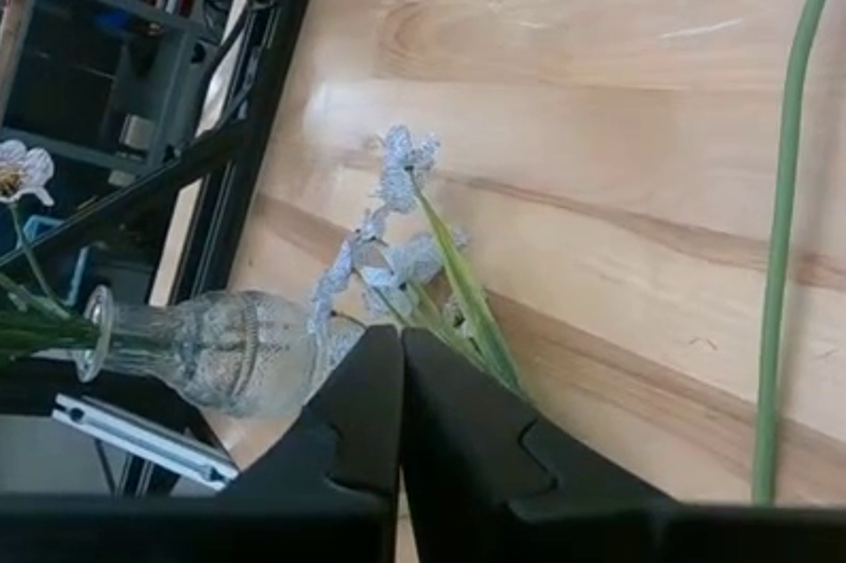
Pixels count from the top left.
Question: Teleop check: in the wrist view, should I jog up or down to line up with the green stem located at column 789, row 134, and how far? [centimetres]
Answer: 1.0 cm up

Question: How far does the arm still need to advance before the fingertips are even with the green stem located at column 789, row 134?
(A) 10.9 cm (B) 21.5 cm (C) 42.3 cm (D) 83.4 cm
Answer: A

Question: How far do I need to slide sideways to line up with the green stem located at column 789, row 134?
(A) 12.8 cm left (B) 12.8 cm right
Answer: B

